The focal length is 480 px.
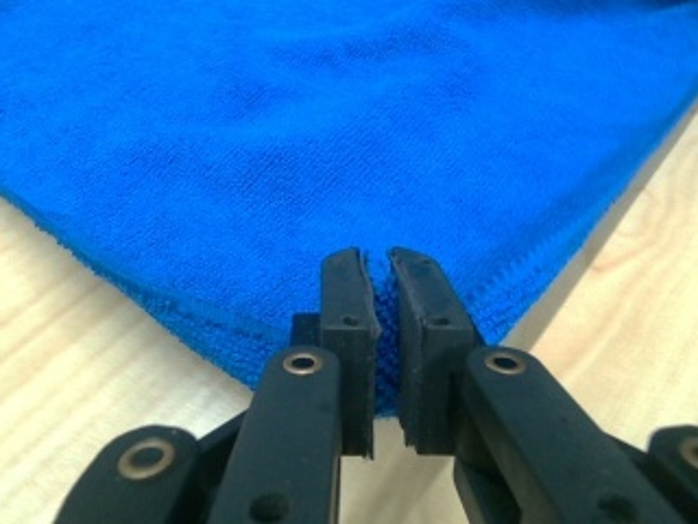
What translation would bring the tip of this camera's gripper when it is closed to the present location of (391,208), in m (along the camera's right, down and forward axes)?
(0.010, -0.026, 0.047)

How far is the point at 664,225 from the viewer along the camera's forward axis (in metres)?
0.172

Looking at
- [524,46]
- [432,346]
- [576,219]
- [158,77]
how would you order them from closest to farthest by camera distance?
[432,346]
[576,219]
[158,77]
[524,46]

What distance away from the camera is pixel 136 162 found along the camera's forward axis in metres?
0.167

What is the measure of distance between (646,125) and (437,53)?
87 mm

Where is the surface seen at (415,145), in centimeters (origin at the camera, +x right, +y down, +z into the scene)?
(2.4, -4.3, 17.4)

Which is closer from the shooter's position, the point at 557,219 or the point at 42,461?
the point at 42,461

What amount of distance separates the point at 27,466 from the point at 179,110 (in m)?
0.128

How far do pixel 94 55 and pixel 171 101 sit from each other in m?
0.047

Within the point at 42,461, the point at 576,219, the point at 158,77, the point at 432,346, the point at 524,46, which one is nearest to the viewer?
the point at 432,346

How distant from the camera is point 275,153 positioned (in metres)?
0.167

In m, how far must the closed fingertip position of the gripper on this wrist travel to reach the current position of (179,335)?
0.055

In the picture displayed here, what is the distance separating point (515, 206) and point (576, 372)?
0.188 ft

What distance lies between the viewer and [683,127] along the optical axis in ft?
0.648

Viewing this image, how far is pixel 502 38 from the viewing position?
208 mm

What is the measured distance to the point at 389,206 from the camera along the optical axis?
6.36 inches

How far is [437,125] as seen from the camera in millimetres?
180

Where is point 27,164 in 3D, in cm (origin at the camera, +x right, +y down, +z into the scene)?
(-11.7, -3.5, 16.6)

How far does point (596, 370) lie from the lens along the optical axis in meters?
0.143

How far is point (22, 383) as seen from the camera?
5.23 inches

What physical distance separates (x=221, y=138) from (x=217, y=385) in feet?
0.297

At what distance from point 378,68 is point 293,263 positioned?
97 millimetres

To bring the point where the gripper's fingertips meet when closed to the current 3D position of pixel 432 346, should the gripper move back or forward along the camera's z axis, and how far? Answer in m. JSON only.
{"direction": "back", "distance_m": 0.035}

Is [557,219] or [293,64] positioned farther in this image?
[293,64]

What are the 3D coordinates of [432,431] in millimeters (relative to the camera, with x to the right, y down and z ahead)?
(14, 29, 81)

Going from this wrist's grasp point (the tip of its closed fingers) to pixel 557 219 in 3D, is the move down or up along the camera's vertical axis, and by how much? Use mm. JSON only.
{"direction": "up", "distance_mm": 22}

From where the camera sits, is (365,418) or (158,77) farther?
(158,77)
